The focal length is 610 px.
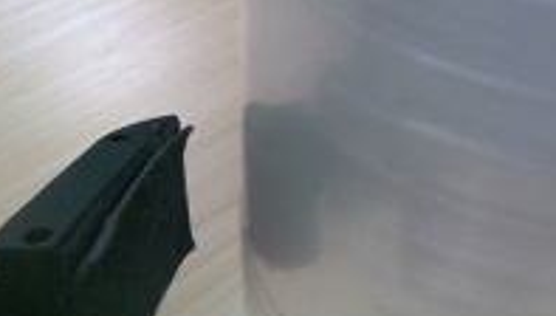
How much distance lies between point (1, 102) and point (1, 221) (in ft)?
0.222

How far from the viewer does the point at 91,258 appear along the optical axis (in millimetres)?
71

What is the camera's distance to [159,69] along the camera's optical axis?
30.0 cm

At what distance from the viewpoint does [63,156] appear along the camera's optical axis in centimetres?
26.6

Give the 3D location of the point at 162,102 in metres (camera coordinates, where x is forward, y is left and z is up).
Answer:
(0.284, 0.051, 0.025)

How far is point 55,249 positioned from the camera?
6.7 centimetres

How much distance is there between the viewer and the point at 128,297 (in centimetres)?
8.1

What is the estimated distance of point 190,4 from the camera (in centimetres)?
33.5

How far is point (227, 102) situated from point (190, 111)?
0.054ft

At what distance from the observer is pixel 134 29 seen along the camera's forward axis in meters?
0.321

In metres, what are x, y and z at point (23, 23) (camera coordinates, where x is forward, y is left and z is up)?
(0.328, 0.129, 0.069)

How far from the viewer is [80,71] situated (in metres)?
0.302

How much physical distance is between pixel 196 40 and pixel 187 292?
0.460 ft

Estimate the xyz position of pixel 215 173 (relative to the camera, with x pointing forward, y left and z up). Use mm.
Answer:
(255, 24, -6)

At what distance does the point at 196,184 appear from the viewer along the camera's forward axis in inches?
9.93
